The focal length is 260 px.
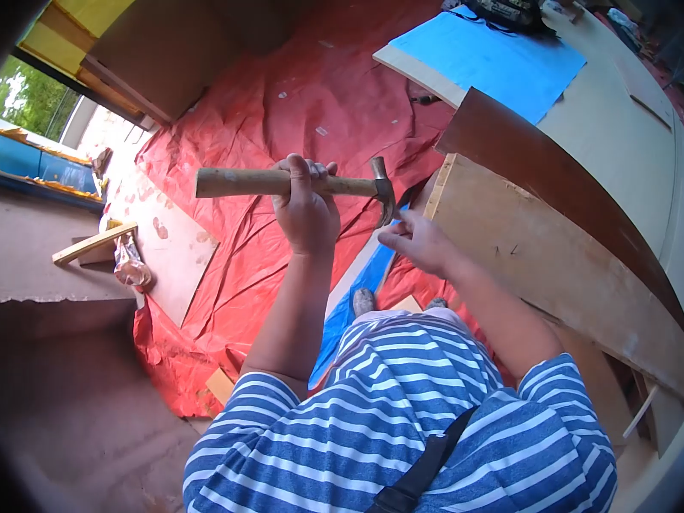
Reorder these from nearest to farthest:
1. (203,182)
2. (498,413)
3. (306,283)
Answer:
1. (498,413)
2. (203,182)
3. (306,283)

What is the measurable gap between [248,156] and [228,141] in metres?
0.262

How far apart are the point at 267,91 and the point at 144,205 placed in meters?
1.340

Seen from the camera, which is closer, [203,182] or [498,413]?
[498,413]

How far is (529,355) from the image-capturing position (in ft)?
0.980

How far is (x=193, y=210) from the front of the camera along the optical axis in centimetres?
162.0

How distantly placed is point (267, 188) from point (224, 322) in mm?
1494

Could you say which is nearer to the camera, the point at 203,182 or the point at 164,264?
the point at 203,182

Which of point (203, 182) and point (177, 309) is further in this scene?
point (177, 309)

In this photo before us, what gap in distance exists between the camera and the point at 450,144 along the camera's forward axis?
53.9 centimetres

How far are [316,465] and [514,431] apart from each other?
177 mm

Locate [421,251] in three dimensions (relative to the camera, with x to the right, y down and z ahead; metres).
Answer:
(0.111, -0.007, 0.358)

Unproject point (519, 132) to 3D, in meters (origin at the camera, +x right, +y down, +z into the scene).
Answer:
(0.450, -0.323, 0.505)

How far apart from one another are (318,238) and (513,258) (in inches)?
17.24

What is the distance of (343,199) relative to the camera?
147.1 centimetres

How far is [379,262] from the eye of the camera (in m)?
1.362

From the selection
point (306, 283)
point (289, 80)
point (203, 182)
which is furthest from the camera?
point (289, 80)

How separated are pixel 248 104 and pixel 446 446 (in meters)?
2.084

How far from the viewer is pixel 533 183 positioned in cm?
48.6

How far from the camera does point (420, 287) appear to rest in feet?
4.414

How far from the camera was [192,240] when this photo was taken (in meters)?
1.604

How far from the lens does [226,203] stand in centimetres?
155.1

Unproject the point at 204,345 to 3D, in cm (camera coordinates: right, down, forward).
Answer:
(-90.7, 57.6, 147.4)
